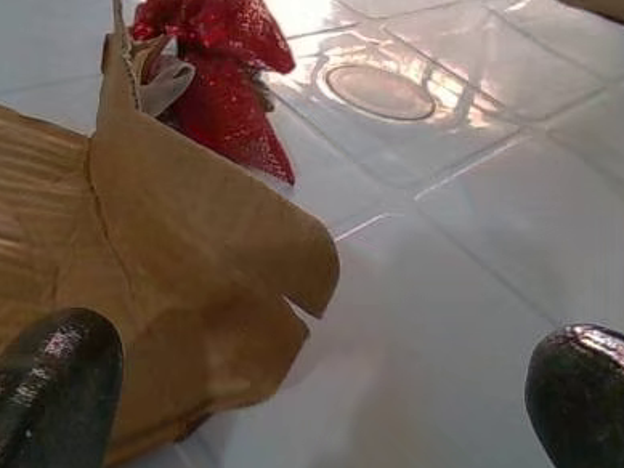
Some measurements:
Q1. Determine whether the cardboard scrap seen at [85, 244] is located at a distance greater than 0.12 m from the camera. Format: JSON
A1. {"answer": true}

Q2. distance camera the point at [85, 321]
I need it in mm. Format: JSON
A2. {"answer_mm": 91}

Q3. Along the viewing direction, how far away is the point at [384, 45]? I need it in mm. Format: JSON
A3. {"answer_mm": 362}

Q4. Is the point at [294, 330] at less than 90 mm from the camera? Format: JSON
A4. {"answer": false}

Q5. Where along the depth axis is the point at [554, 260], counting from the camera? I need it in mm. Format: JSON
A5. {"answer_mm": 226}

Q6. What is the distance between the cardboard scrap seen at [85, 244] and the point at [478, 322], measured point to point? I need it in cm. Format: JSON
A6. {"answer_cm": 11.1}

